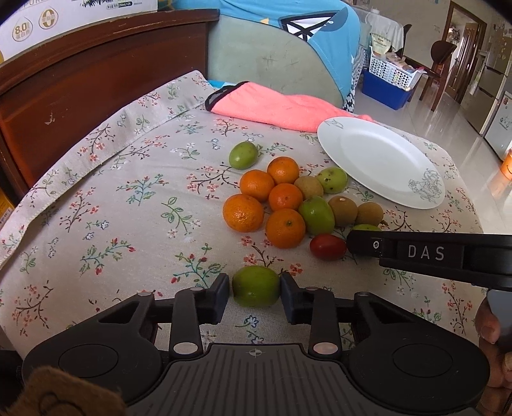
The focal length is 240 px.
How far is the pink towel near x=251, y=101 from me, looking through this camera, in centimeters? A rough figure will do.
About 34 cm.

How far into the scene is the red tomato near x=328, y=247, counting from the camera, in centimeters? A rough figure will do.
It's roughly 18 cm from the lens.

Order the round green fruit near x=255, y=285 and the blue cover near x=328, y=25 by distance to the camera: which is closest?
Should be the round green fruit.

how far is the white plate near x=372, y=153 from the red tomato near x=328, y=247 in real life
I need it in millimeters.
Looks like 204 mm.

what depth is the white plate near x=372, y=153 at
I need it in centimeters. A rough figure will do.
The camera is 31 cm from the white plate near x=372, y=153.

